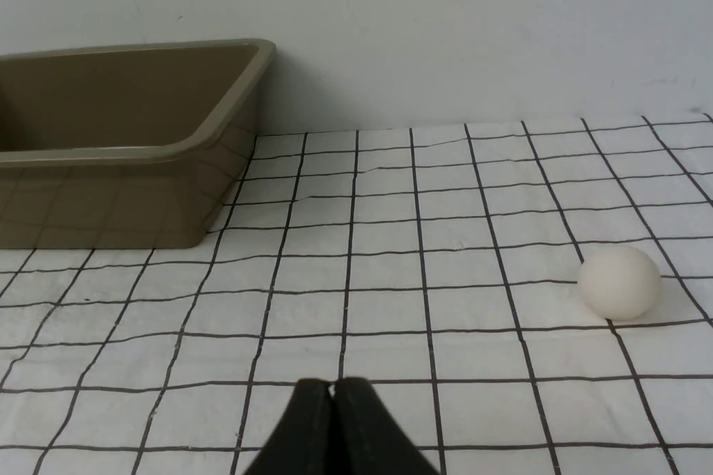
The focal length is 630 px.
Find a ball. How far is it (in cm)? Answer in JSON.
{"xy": [618, 283], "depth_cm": 33.5}
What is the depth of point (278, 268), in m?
0.425
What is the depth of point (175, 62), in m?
0.568
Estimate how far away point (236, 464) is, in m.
0.297
